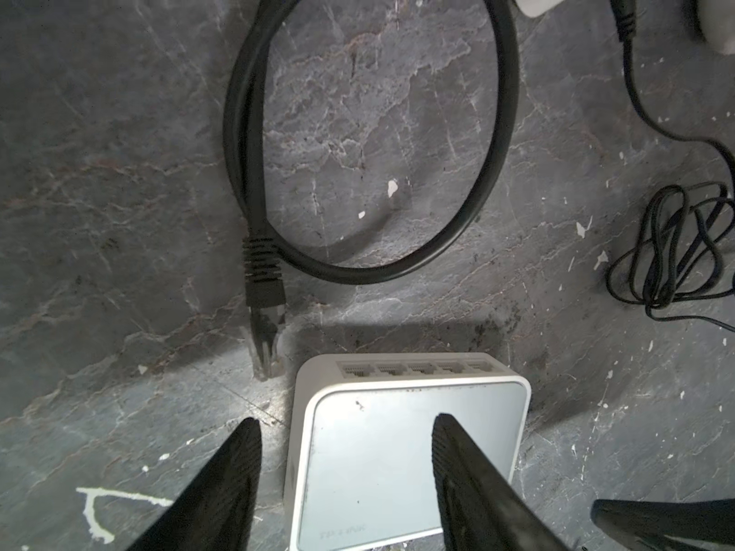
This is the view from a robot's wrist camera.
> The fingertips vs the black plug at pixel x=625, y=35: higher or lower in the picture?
lower
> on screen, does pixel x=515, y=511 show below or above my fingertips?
below
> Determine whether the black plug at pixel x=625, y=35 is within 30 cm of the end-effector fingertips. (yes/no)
yes
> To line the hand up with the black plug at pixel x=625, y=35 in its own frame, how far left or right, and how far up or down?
right 12.9 cm; up 11.1 cm
